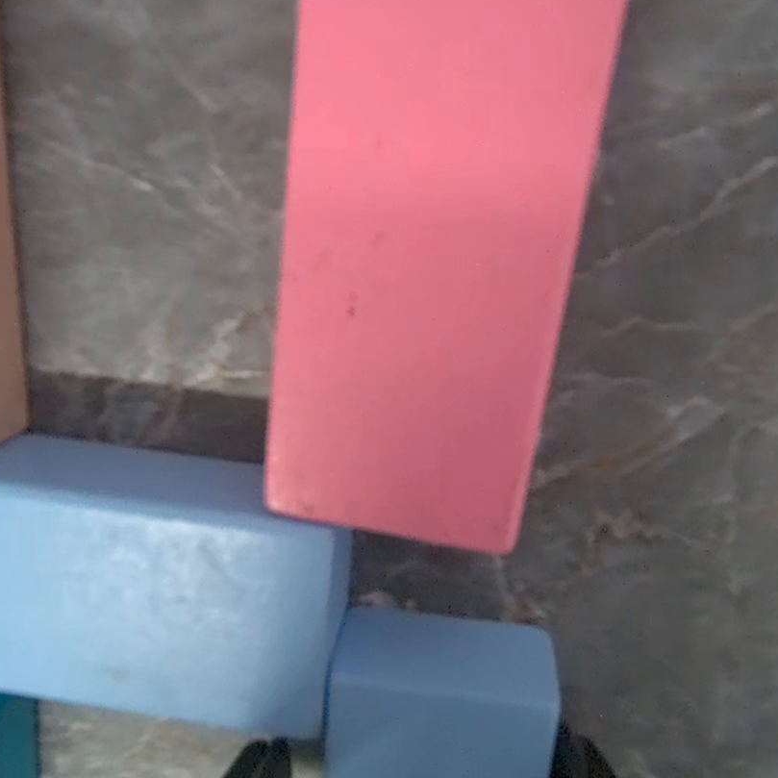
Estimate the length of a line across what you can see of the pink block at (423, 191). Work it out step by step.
Real span ≈ 2.8 cm
Edge pixels: (288, 172), (583, 214)
Span in the image = √((583 - 288)² + (214 - 172)²) = 298 px
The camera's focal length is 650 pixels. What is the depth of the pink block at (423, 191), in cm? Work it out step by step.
Depth = focal length · real span / span in the image = 650 · 2.8 / 298 = 6.1 cm
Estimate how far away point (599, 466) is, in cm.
8.4
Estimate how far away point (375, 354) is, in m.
0.07
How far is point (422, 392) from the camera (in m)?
0.07
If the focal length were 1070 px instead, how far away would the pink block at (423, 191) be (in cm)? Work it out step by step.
Depth = focal length · real span / span in the image = 1070 · 2.8 / 298 = 10.1 cm
